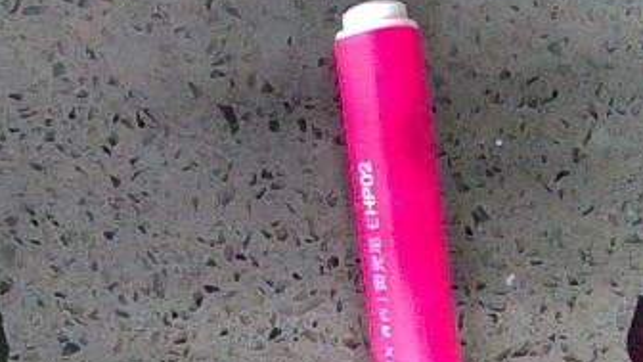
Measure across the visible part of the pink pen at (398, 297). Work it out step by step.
True size ≈ 1.5 cm
Edge pixels: (365, 301), (451, 291)
Size in pixels = sqrt((451 - 365)^2 + (301 - 291)^2) = 87 px
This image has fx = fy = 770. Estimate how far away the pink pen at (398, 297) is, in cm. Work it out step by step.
Depth = focal length * true size / size in pixels = 770 * 1.5 / 87 = 13.3 cm
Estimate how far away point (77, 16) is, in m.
0.142
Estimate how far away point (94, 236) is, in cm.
14.0
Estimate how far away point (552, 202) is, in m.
0.142
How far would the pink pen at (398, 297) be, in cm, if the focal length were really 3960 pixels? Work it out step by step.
Depth = focal length * true size / size in pixels = 3960 * 1.5 / 87 = 68.3 cm
